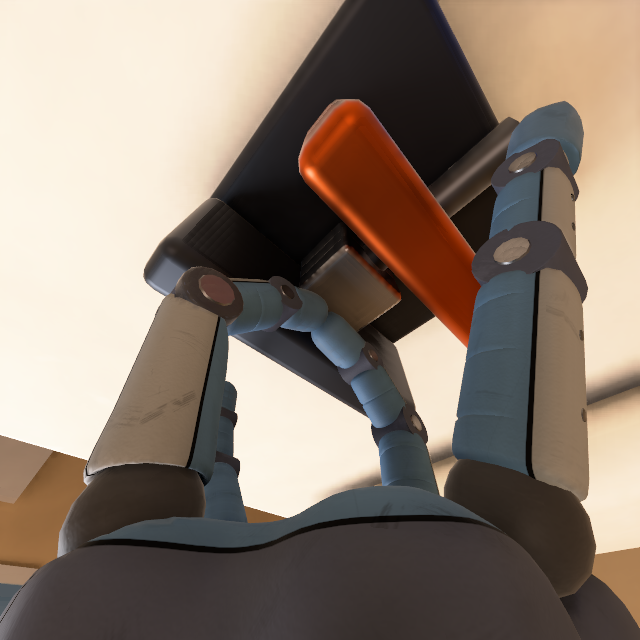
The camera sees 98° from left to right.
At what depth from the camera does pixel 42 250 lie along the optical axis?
21.3 centimetres

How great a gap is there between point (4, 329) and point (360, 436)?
412mm

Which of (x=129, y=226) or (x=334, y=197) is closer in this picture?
(x=334, y=197)

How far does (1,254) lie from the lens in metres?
0.21

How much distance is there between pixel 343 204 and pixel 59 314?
0.960 ft

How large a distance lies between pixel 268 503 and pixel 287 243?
567 mm

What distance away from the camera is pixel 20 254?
215mm

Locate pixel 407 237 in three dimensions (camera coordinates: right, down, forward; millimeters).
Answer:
(33, -31, 105)

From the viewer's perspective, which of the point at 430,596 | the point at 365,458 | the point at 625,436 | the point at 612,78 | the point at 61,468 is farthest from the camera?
the point at 61,468

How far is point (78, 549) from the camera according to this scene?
3.3cm

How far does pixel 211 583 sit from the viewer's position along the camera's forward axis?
0.103ft

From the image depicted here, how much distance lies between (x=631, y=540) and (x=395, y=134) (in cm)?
60.2

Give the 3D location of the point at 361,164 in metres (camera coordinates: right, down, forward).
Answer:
(0.013, -0.050, 0.089)

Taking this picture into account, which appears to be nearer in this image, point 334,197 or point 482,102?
point 334,197

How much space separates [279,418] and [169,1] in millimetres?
364

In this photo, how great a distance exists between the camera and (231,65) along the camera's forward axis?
14.8cm

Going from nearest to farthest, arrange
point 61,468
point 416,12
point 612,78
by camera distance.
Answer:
1. point 416,12
2. point 612,78
3. point 61,468

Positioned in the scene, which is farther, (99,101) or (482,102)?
(99,101)

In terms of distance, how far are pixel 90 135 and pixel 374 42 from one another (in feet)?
0.56

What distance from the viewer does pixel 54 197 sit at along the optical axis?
7.43 inches

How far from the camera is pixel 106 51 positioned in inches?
5.67

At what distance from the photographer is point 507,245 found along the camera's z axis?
0.204ft

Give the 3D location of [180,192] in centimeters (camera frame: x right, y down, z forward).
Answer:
(-9.5, -8.7, 18.7)
